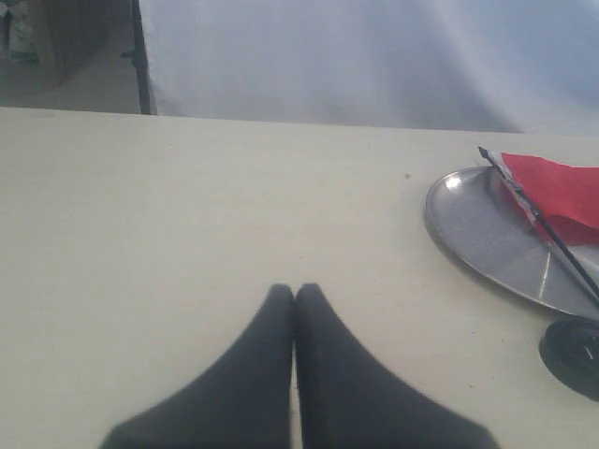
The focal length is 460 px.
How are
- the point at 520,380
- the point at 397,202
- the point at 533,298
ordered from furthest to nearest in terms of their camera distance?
the point at 397,202, the point at 533,298, the point at 520,380

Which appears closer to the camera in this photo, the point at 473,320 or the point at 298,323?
the point at 298,323

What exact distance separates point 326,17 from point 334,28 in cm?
2.3

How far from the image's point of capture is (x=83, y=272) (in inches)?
15.15

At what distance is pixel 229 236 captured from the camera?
0.441 metres

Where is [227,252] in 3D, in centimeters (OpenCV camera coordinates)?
(-6.4, 4.4, 42.1)

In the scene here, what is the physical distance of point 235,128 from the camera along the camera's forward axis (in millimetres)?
649

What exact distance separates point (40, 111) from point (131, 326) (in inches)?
17.39

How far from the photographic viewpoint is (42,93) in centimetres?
209.6

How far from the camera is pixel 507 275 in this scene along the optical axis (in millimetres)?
413

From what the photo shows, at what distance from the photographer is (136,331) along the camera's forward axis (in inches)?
13.26

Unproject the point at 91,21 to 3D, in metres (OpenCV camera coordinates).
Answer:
(-1.165, -1.026, 2.625)

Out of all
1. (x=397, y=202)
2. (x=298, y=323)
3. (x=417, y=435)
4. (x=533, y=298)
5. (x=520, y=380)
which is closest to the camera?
(x=417, y=435)

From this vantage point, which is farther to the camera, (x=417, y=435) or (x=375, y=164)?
(x=375, y=164)

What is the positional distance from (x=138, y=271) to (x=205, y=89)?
18.94 inches

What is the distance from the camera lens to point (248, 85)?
31.40 inches

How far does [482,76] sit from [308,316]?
833 mm

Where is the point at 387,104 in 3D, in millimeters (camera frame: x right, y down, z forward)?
(162, -181, 837)

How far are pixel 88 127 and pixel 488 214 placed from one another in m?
0.507

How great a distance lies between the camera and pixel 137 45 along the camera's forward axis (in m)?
0.760

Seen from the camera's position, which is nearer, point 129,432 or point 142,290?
point 129,432

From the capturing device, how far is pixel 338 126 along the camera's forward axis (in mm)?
682

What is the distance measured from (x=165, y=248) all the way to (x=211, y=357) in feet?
0.426
